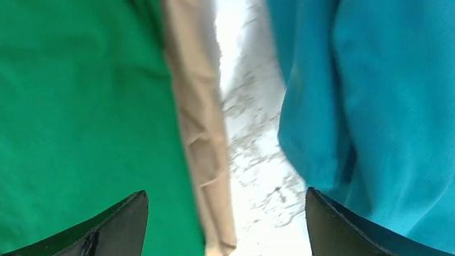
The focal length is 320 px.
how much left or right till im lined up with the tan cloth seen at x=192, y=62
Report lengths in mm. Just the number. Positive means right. -19
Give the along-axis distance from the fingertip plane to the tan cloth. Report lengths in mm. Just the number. 83
